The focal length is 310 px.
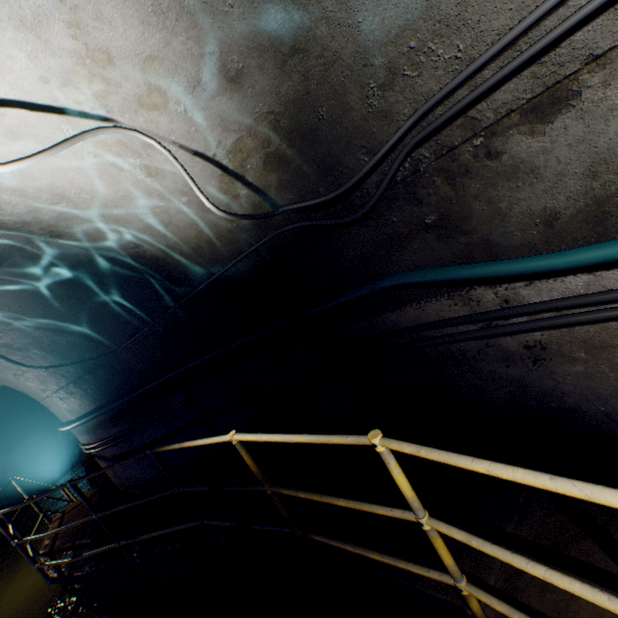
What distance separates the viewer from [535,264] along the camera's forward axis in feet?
5.76

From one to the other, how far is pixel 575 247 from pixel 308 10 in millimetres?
1852

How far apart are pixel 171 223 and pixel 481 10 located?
2.67 metres

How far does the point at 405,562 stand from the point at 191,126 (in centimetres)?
309

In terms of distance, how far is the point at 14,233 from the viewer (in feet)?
9.43

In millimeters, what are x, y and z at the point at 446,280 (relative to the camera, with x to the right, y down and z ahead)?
(960, -199, 2156)

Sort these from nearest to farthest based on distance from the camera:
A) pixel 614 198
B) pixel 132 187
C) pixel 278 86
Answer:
1. pixel 614 198
2. pixel 278 86
3. pixel 132 187

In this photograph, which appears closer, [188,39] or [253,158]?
[188,39]

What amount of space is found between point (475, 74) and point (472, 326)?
63.2 inches

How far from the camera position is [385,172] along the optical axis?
6.79 ft

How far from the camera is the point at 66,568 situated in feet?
14.5

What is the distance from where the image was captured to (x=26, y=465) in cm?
1231

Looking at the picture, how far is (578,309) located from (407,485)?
4.83 ft

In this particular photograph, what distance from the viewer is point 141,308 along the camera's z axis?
401cm

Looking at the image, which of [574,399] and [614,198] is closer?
[614,198]

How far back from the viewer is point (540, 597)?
1.62 meters

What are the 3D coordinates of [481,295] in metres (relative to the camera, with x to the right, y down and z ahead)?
(1.24, -0.09, 2.22)

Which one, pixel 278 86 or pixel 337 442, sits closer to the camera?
pixel 337 442

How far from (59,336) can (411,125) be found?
16.2 feet

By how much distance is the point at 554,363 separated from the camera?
2129 mm

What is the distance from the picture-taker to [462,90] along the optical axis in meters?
1.56

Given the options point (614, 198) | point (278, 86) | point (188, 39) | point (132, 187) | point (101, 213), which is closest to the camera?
point (614, 198)

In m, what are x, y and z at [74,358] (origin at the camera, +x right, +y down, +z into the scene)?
(-3.42, 0.73, 4.52)
